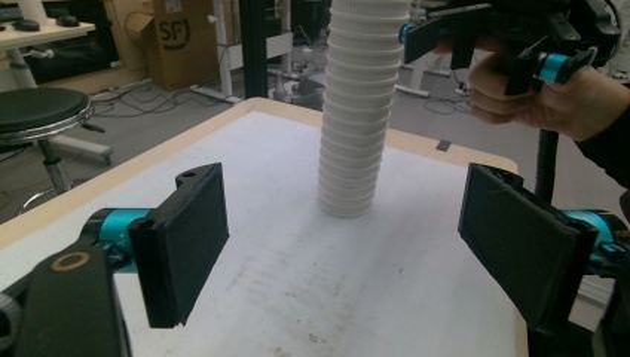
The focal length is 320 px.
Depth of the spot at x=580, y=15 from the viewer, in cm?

Approx. 23.8 cm

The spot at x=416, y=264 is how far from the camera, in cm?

Approx. 36.0 cm

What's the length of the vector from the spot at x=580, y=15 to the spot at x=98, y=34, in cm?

Approx. 284.8 cm

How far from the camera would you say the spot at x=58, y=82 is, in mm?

Approx. 2198 mm

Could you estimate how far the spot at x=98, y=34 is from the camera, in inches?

Approx. 90.3 in

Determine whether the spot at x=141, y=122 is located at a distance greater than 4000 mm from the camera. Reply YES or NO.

NO

